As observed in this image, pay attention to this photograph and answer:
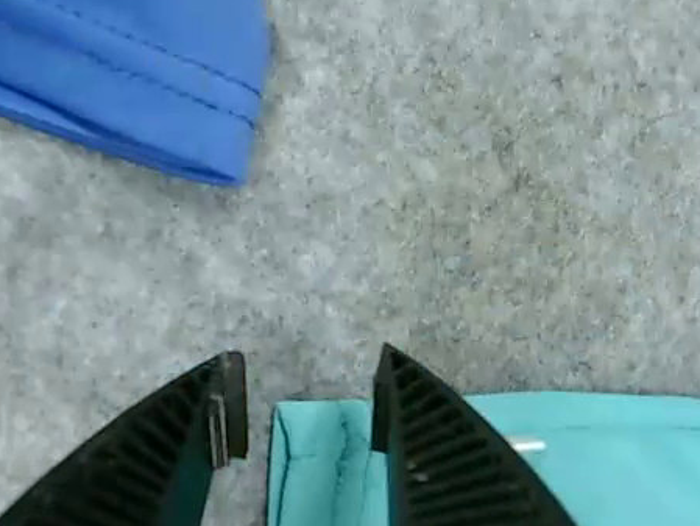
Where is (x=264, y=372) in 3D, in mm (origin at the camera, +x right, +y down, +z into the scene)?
(-17, 22, 141)

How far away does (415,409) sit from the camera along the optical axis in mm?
113

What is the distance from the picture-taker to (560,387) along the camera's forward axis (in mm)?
169

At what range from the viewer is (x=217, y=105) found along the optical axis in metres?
0.120

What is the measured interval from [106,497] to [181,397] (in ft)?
0.082

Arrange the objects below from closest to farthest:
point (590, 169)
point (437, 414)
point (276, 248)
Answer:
point (437, 414) → point (276, 248) → point (590, 169)

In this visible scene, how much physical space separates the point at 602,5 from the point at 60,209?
0.412ft

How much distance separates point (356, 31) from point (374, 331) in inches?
2.41

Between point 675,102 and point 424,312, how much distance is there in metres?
0.080

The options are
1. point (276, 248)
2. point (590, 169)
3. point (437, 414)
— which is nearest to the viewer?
point (437, 414)

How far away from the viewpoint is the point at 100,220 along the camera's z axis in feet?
0.415

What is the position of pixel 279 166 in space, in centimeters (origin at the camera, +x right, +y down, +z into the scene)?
(-1.4, -1.9, 13.9)

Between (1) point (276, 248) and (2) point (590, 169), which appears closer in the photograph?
(1) point (276, 248)

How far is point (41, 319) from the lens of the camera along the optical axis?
0.124m

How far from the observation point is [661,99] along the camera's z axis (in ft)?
0.571

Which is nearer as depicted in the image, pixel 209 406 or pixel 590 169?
pixel 209 406

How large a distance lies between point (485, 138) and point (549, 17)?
0.030 meters

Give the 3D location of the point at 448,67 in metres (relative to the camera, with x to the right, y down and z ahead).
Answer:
(0.020, -0.041, 0.152)

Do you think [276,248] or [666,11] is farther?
[666,11]

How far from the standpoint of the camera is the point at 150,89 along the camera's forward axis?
0.116m

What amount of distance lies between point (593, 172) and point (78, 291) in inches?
4.55

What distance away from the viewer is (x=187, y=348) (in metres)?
0.135

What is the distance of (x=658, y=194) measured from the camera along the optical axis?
17.6cm
